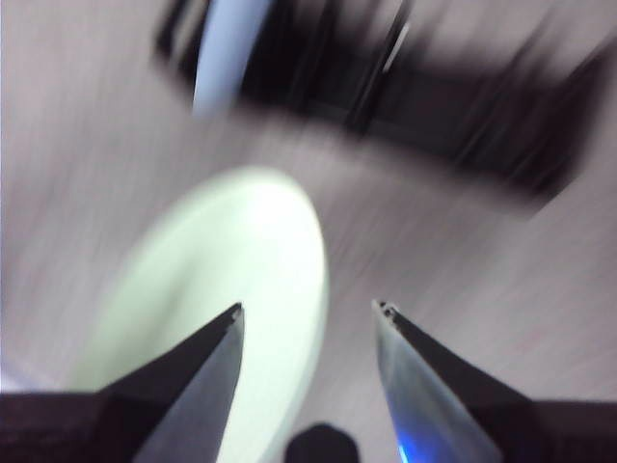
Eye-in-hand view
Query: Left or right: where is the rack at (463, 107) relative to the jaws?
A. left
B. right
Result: B. right
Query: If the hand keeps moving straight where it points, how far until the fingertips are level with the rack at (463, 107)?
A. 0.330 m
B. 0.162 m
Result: A. 0.330 m
